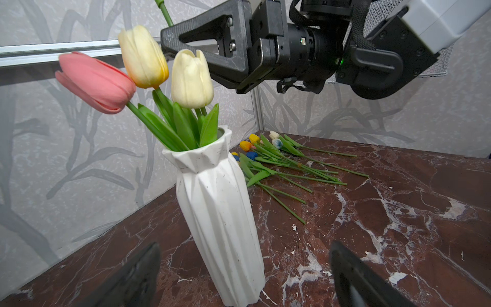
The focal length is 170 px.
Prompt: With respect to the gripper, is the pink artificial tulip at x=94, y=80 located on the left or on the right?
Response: left

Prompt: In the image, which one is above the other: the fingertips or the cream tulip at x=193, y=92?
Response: the cream tulip at x=193, y=92

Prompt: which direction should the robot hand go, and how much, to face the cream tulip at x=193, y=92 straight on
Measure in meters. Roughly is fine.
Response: 0.04 left, 0.07 up

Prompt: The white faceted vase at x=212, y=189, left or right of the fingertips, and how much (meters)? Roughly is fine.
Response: 0.03 left

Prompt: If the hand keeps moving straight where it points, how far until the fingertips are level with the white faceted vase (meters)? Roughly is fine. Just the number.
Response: 0.07

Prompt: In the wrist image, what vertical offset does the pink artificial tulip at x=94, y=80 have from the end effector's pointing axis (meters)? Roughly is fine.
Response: 0.08 up

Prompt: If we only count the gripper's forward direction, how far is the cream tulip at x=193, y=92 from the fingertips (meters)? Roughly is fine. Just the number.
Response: 0.09

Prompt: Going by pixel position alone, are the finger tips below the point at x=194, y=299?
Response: no

